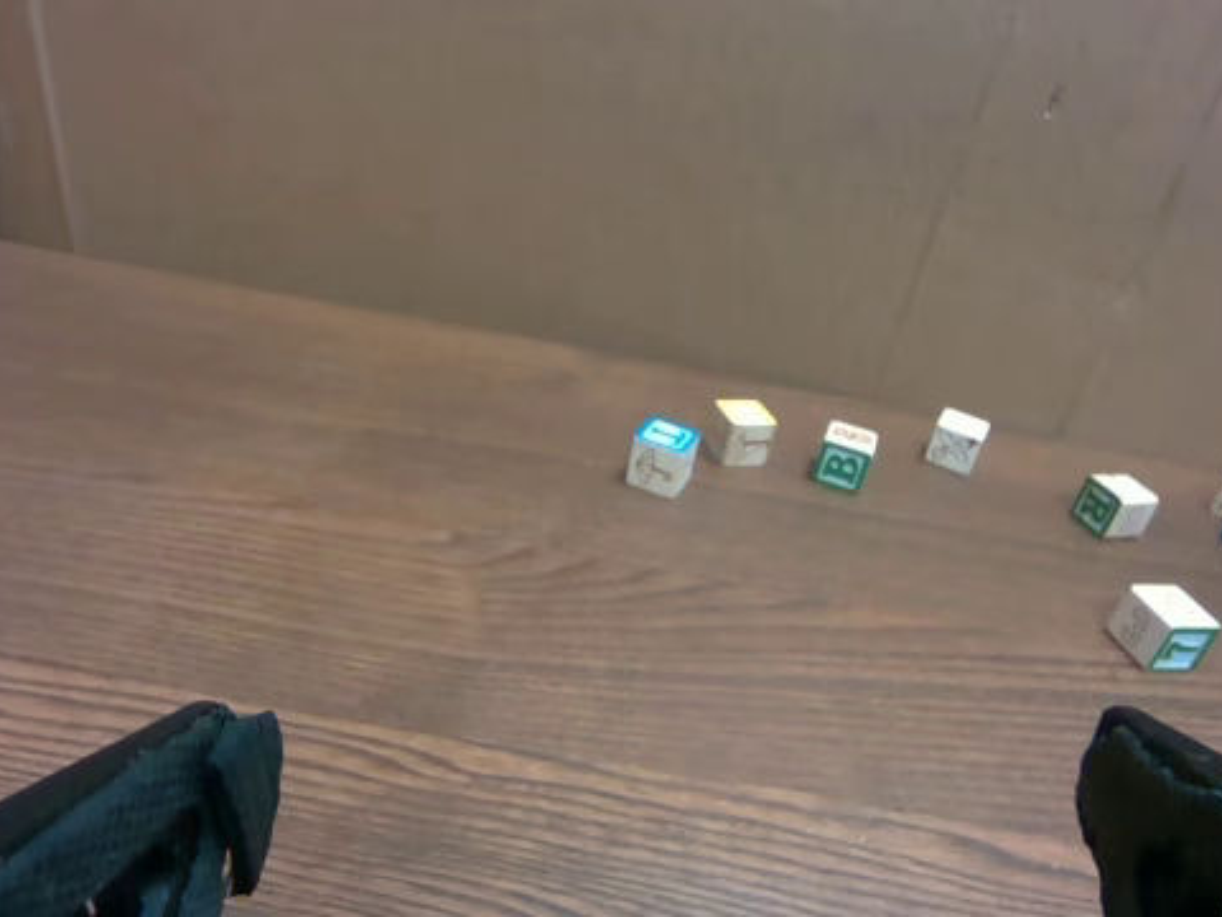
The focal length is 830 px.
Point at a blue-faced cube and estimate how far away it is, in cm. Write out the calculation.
Pixel: (1162, 625)
Opposite edges: (1134, 659), (1190, 596)
Size in pixels = √((1190 − 1134)² + (659 − 596)²) = 84 px
True size ≈ 4.1 cm
Distance from the camera = focal length × true size ÷ size in pixels = 830 × 4.1 ÷ 84 = 40.5 cm
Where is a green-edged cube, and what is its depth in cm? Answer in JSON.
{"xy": [851, 441], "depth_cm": 49.5}
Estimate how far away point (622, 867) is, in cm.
26.6
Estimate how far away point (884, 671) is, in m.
0.370
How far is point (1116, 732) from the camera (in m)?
0.085
